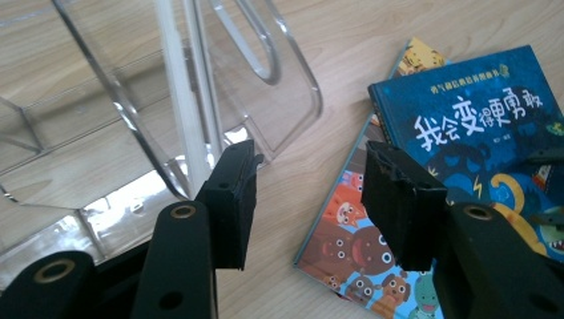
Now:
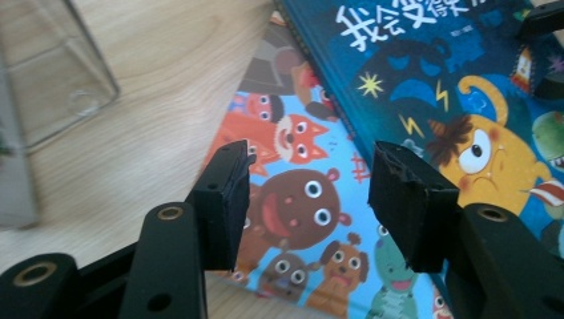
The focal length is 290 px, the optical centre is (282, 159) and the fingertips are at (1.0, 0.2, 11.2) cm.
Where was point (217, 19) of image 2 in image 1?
[332, 109]
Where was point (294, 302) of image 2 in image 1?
[364, 306]
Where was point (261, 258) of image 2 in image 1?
[348, 277]
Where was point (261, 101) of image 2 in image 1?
[359, 178]
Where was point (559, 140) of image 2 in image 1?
[558, 228]
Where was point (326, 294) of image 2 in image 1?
[382, 304]
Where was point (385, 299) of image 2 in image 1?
[417, 314]
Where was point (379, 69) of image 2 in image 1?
[437, 165]
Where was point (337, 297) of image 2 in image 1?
[388, 307]
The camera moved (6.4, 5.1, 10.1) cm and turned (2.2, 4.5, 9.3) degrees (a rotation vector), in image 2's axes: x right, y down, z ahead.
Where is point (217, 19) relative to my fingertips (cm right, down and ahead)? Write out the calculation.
Same point in image 1: (332, 109)
Lens distortion: small
Without the rotation = (332, 109) rotated by (-2.2, -4.5, -9.3) degrees = (301, 115)
Parallax in y = 115 − 19 = 96 px
Pixels from centre = 115 − 159 = -44 px
Depth = (focal length × move down − pixels from centre × move ahead) / parallax = (290 × 5.1 − (-44) × 10.1) / 96 = (1479 − (-444.4)) / 96 = 1923.4 / 96 = 20.0 cm
Right of the camera = (x − centre x) × depth / focal length = (217 − 282) × 20.0 / 290 = -4.5 cm
Down from the camera = (y − centre y) × depth / focal length = (19 − 159) × 20.0 / 290 = -9.7 cm
Offset = (right, down, depth) − fingertips = (-4.5, -9.7, 20.0) − (1.0, 0.2, 11.2) = (-5.5, -9.9, 8.8) cm
Would closing now pinch that exact spot? no
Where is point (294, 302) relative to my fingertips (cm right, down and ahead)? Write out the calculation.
Same point in image 1: (364, 306)
Lens distortion: small
Without the rotation = (364, 306) rotated by (-2.2, -4.5, -9.3) degrees = (365, 303)
Parallax in x = 365 − 294 = 71 px
Pixels from centre = 365 − 282 = 83 px
Depth = (focal length × move right − pixels from centre × move ahead) / parallax = (290 × 6.4 − 83 × 10.1) / 71 = (1856 − 838.3) / 71 = 1017.7 / 71 = 14.3 cm
Right of the camera = (x − centre x) × depth / focal length = (294 − 282) × 14.3 / 290 = 0.6 cm
Down from the camera = (y − centre y) × depth / focal length = (302 − 159) × 14.3 / 290 = 7.1 cm
Offset = (right, down, depth) − fingertips = (0.6, 7.1, 14.3) − (1.0, 0.2, 11.2) = (-0.4, 6.9, 3.1) cm
Would closing now pinch that exact spot? no
